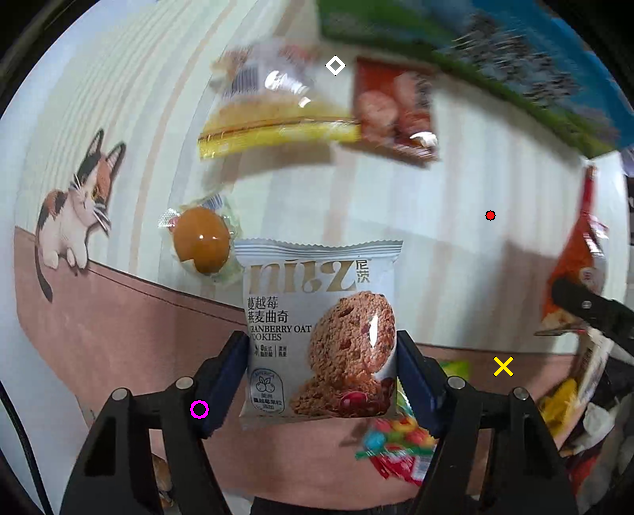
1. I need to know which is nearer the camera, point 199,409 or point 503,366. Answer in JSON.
{"estimate": "point 199,409"}
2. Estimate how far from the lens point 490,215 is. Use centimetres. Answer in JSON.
{"estimate_cm": 12.7}
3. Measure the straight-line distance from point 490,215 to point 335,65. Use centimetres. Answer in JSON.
{"estimate_cm": 14.1}
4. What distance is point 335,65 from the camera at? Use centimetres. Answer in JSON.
{"estimate_cm": 11.9}
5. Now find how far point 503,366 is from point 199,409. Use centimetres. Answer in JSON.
{"estimate_cm": 19.8}
